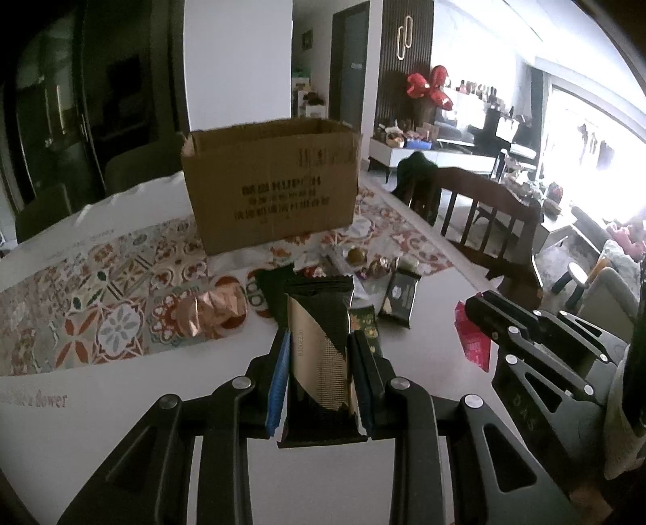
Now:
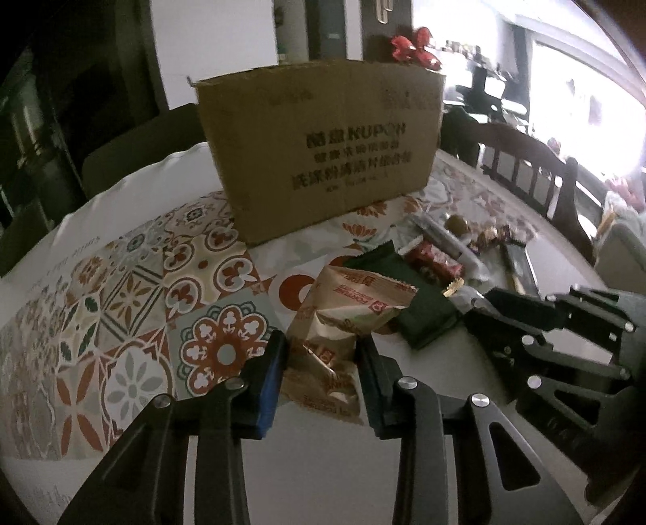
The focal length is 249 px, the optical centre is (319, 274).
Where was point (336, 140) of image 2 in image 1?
[263, 190]
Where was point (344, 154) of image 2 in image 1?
[270, 199]
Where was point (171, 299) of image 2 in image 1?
[154, 280]
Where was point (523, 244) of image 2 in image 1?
[417, 276]
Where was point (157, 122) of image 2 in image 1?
[175, 138]
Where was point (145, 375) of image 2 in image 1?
[128, 320]
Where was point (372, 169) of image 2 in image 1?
[294, 210]
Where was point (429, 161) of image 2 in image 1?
[350, 204]
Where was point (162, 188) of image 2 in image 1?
[166, 201]
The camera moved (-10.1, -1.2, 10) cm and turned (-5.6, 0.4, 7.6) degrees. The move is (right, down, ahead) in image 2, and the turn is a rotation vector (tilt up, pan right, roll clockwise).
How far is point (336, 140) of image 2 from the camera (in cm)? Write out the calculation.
Match in image 1: (263, 190)
Lens distortion: too large to triangulate
Estimated depth ~ 18.1 cm
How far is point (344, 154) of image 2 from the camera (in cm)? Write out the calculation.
Match in image 1: (270, 199)
Lens distortion: too large to triangulate
Estimated depth ~ 19.5 cm
